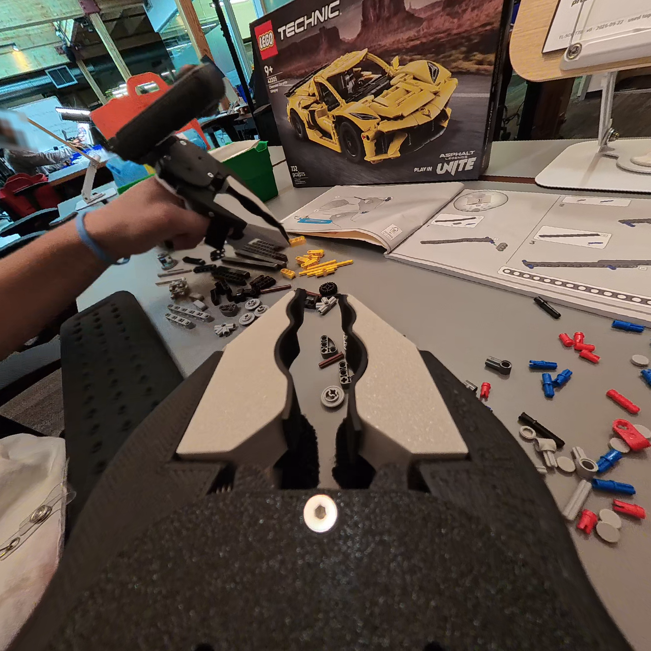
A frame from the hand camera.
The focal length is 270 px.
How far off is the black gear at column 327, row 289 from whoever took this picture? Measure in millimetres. Approx. 309 mm.
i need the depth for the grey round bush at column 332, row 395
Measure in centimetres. Approx. 21.7 cm.
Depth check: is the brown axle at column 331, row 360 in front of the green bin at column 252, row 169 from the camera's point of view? Yep.
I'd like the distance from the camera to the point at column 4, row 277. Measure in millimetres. Approx. 291 mm.
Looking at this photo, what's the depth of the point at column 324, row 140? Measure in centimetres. Approx. 51.6 cm.
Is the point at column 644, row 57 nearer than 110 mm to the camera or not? Nope.
